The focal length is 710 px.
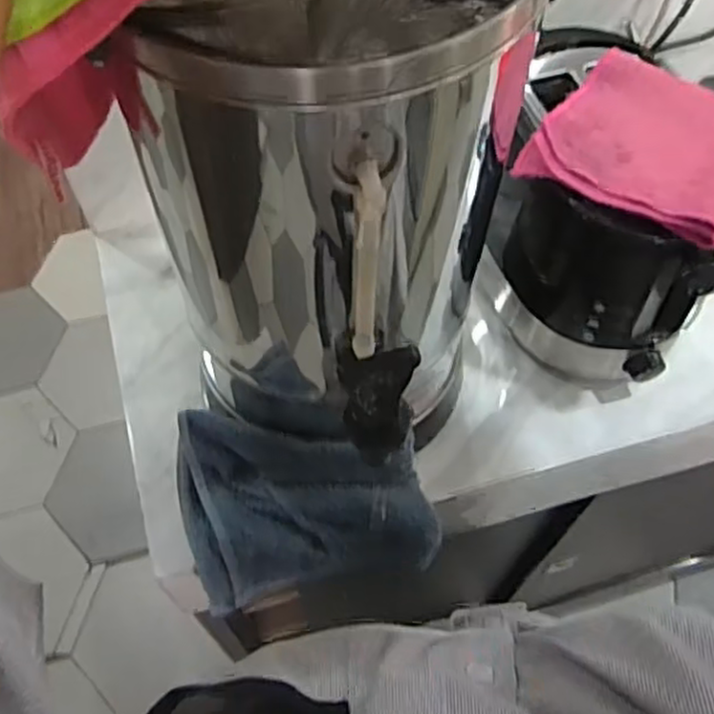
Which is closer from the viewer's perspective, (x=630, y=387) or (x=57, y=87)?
(x=57, y=87)

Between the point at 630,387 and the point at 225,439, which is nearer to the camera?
the point at 225,439

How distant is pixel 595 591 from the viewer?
1452 millimetres

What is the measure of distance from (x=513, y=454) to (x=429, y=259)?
0.22 m

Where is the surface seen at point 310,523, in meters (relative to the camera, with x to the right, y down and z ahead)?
(-0.037, 0.129, 0.542)

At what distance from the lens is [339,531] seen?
0.55 metres

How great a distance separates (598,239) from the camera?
1.798 feet

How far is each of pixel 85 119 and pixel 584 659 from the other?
37.3cm

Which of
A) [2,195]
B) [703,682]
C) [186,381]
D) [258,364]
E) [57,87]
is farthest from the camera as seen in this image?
[2,195]

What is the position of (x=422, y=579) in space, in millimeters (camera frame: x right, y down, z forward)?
(99, 342, 1084)

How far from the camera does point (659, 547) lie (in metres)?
1.57

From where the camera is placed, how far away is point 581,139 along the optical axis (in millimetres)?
523

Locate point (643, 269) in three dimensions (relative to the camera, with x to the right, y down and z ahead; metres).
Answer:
(0.209, -0.064, 0.538)

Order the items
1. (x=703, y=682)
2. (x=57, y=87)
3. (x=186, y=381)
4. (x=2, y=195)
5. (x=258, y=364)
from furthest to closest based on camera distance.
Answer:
(x=2, y=195), (x=186, y=381), (x=258, y=364), (x=57, y=87), (x=703, y=682)

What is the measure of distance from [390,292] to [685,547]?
4.435ft

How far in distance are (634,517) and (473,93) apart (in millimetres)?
1390

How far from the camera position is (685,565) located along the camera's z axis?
59.74 inches

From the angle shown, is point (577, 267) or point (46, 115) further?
point (577, 267)

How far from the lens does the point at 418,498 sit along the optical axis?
0.54 m

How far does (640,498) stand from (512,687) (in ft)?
4.38

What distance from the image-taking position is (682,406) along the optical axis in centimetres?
62.1

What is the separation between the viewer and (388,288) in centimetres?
45.8

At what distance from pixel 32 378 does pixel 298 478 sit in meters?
1.39
